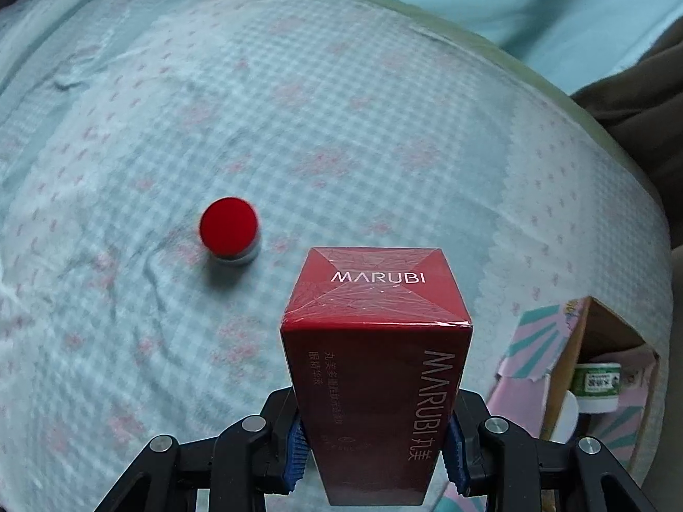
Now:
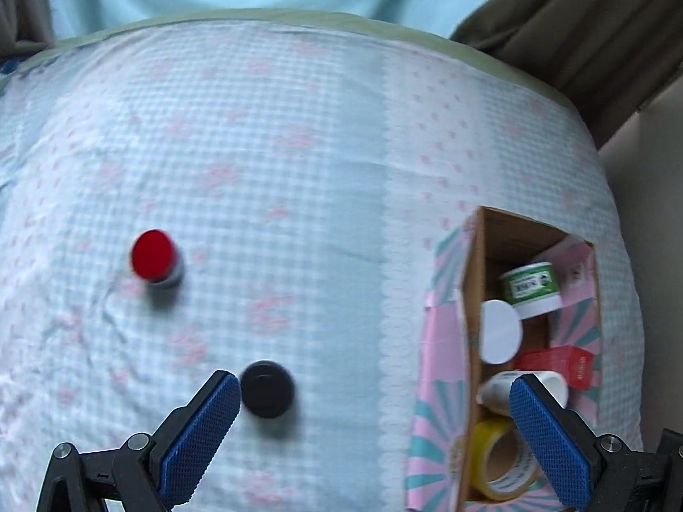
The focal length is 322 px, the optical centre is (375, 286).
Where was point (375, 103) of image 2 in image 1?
[500, 143]
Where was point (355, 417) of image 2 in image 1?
hidden
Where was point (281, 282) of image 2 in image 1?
hidden
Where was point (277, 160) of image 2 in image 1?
[393, 169]
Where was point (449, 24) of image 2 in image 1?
[571, 83]
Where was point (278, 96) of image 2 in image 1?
[407, 100]
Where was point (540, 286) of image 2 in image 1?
[610, 386]
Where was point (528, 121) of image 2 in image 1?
[626, 209]
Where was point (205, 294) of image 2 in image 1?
[274, 289]
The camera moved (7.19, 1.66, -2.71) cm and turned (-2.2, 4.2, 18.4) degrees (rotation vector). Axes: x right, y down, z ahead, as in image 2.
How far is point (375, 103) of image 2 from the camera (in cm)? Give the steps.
Same point in image 1: (500, 143)
Lens distortion: too large to triangulate
Depth by eye ≈ 42.1 cm
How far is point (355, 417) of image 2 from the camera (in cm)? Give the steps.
Same point in image 1: hidden, so can't triangulate
Depth by eye ≈ 31.9 cm
